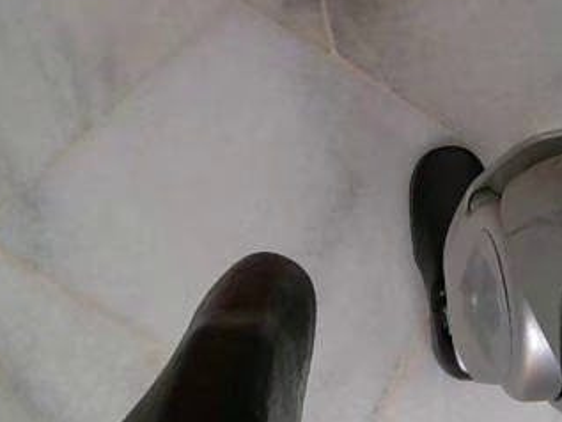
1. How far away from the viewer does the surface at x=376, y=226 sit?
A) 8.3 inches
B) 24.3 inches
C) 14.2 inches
B
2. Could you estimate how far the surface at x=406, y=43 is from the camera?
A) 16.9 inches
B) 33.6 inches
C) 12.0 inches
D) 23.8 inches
D
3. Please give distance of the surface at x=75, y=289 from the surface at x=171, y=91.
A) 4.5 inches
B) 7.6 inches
B
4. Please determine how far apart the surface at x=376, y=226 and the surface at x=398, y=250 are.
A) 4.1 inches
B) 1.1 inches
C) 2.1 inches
B
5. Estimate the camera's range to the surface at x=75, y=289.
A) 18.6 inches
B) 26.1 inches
B
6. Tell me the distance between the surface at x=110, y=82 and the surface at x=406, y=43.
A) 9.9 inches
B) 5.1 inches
A
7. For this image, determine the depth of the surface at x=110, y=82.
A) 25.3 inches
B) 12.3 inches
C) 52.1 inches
A
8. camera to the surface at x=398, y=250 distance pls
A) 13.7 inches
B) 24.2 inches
B
